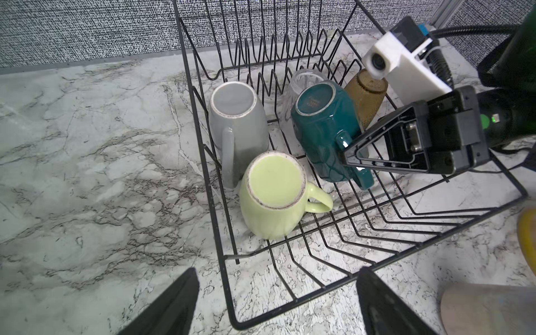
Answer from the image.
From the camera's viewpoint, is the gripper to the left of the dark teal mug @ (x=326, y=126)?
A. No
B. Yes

B

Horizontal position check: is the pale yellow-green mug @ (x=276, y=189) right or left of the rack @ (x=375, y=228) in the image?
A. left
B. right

A

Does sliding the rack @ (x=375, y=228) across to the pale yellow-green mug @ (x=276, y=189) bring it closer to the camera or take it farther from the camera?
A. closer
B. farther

A

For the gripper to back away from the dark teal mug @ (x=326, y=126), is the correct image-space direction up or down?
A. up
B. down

B

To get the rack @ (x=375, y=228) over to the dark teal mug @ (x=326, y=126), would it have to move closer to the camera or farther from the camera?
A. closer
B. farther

A

